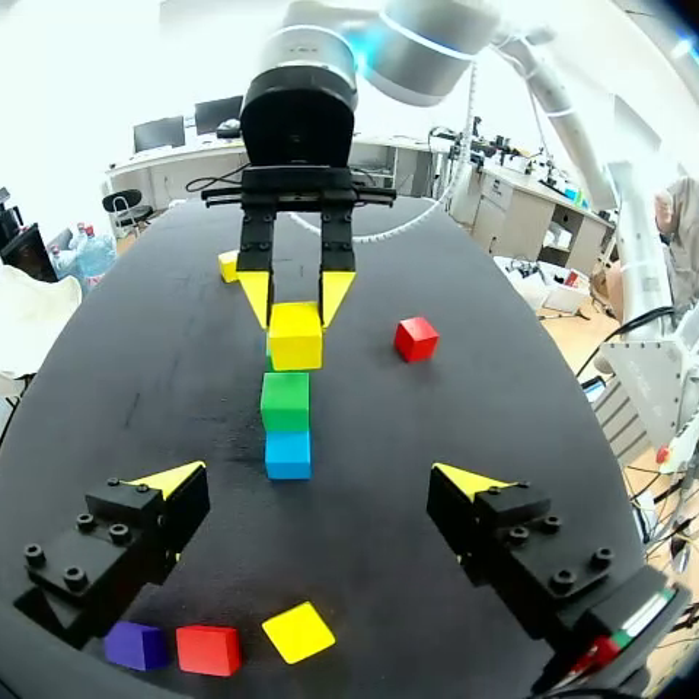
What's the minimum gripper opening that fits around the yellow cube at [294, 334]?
31 millimeters
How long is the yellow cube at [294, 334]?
43 millimeters
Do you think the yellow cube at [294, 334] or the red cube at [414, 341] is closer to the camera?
The yellow cube
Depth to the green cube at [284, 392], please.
199 millimeters
